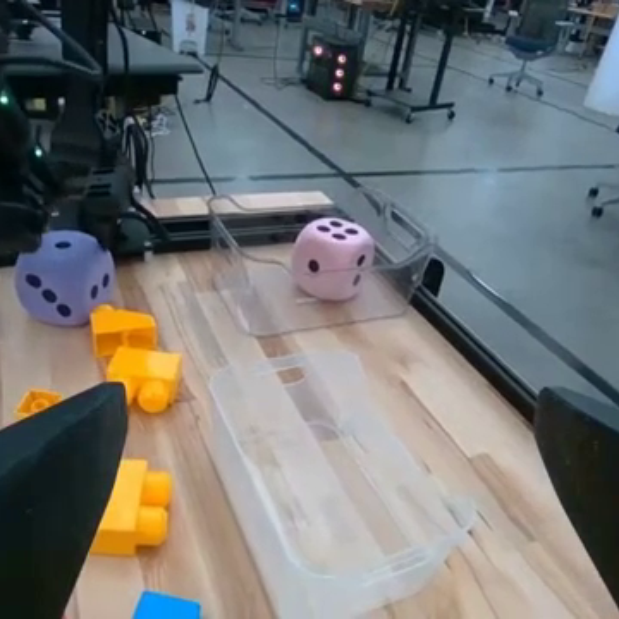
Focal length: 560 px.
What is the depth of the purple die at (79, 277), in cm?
57.6
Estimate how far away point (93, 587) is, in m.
0.38
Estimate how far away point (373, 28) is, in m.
5.95
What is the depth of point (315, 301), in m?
0.66
